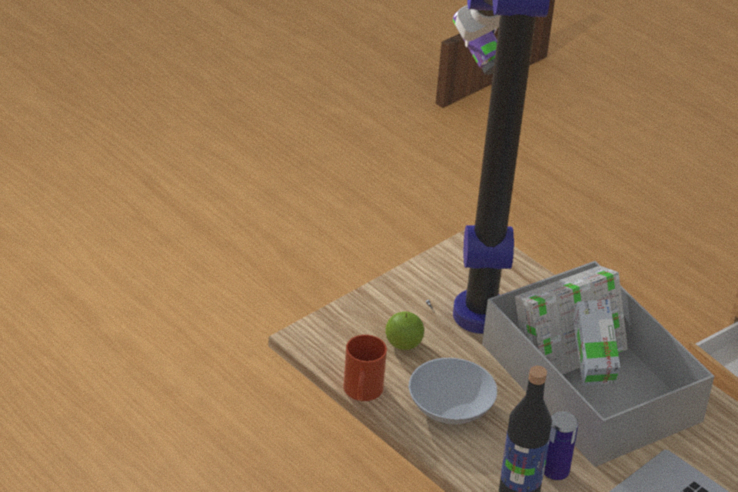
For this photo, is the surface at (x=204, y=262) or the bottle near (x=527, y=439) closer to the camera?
bottle near (x=527, y=439)
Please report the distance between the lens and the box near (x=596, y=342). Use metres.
3.45
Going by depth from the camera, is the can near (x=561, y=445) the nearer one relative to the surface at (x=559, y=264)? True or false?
true
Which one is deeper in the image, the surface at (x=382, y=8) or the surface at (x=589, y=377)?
surface at (x=382, y=8)
